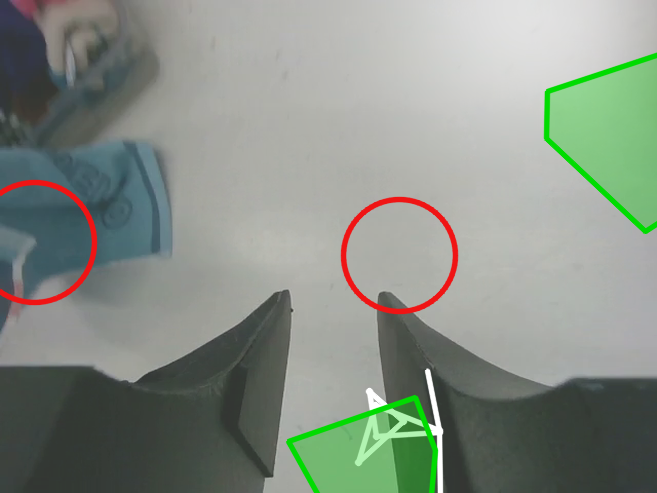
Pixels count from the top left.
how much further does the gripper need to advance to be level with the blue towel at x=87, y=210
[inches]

9.5

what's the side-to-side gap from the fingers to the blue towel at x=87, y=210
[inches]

left: 11.0

